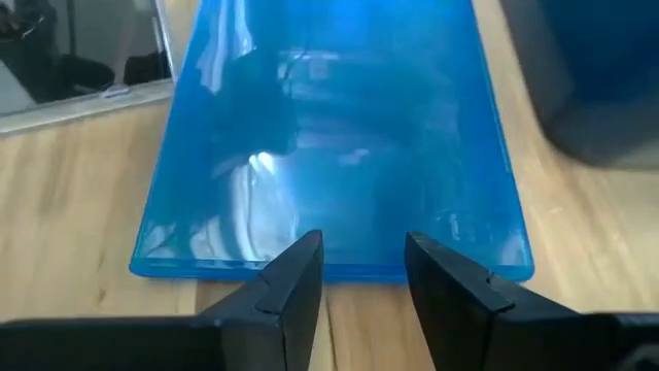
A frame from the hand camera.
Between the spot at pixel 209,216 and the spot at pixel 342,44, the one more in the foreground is the spot at pixel 209,216.
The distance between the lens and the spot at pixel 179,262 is 10.4 cm.
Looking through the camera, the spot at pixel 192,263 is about 10.5 cm away.
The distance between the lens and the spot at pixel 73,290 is 10.2 cm.
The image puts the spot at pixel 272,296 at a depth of 6.4 cm.
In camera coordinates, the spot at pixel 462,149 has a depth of 13.2 cm.
